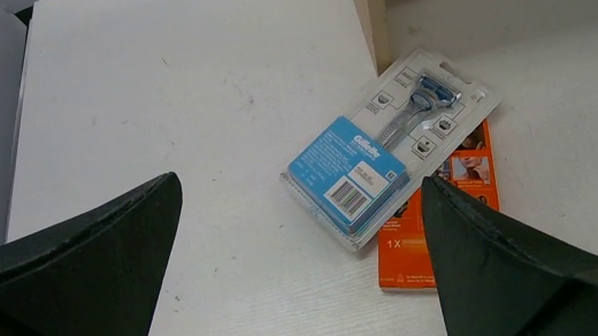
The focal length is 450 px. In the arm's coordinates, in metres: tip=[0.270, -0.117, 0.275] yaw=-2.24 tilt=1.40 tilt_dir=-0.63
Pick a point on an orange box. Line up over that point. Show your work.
Orange box: pixel (405, 266)
Going straight down, the gripper lands at: (372, 304)
Gap right in the image ≈ 0.029 m
Gap up in the image ≈ 0.024 m
Image right, in the arm's axes = (cos(yaw), sin(yaw)) = (cos(-2.24), sin(-2.24)) = (-0.620, -0.784)
Image up, in the arm's axes = (-sin(yaw), cos(yaw)) = (0.784, -0.620)
Move = gap right × image right + gap up × image up = 0.029 × (-0.620, -0.784) + 0.024 × (0.784, -0.620) = (0.001, -0.038) m
Target = tip + move = (0.270, -0.117) + (0.001, -0.038) = (0.271, -0.155) m
Length of the move = √(0.001² + (-0.038)²) = 0.038 m
Lined up before the move (within 0.02 m)? 0.038 ≥ 0.02, so no
